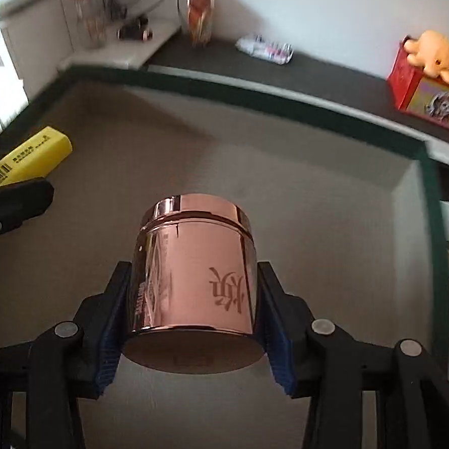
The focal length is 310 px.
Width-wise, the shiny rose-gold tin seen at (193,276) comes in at 40 mm.
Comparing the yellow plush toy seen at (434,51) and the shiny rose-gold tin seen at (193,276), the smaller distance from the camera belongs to the shiny rose-gold tin.
